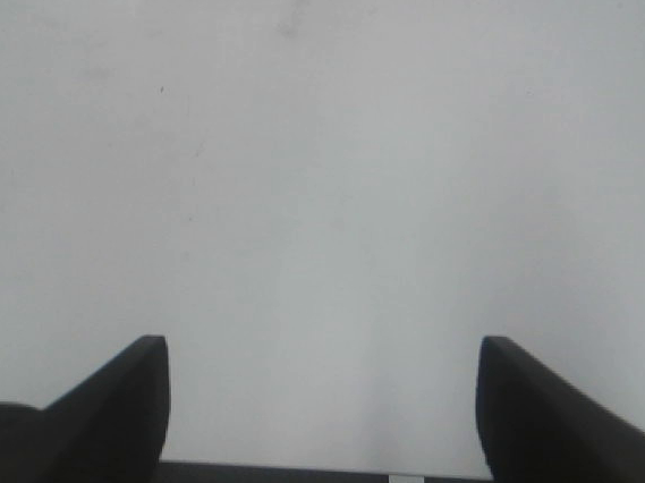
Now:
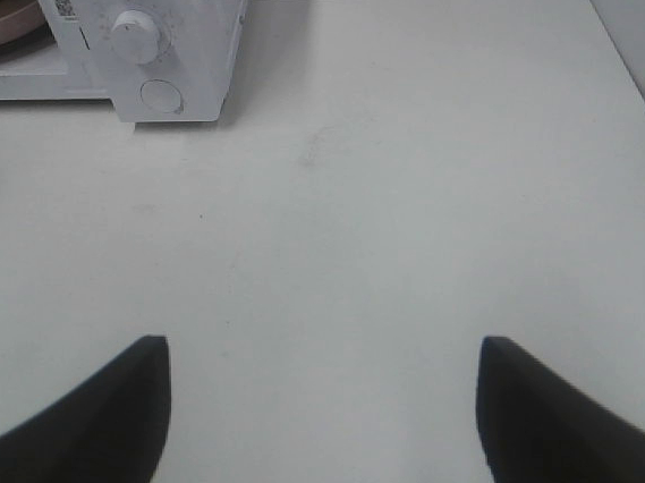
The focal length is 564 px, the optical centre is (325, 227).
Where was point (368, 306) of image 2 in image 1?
[346, 210]
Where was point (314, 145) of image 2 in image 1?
[298, 9]
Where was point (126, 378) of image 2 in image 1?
on the gripper
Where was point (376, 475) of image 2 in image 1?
[339, 390]
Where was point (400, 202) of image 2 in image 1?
[392, 90]
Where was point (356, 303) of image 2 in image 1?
[333, 206]
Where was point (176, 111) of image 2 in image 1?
out of view
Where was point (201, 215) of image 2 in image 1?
[162, 87]
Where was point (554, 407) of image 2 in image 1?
on the gripper
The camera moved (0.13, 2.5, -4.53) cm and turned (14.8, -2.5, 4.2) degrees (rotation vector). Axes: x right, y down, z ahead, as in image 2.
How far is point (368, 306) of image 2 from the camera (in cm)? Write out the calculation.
Same point in image 1: (346, 210)
Lens distortion: small
Without the rotation = (346, 210) rotated by (-14.8, 2.5, -4.2) degrees = (376, 356)
Shift in y = 356 − 306 = 50 px
Pixels from centre = 356 − 227 = 129 px
Depth = (focal length × move down − pixels from centre × move ahead) / shift = (564 × 2.5 − 129 × (-4.53)) / 50 = (1410 − (-584.37)) / 50 = 1994.37 / 50 = 39.9 cm
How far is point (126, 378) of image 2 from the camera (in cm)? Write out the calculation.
Same point in image 1: it moves with the camera, so can't triangulate
Depth by eye ≈ 9.5 cm
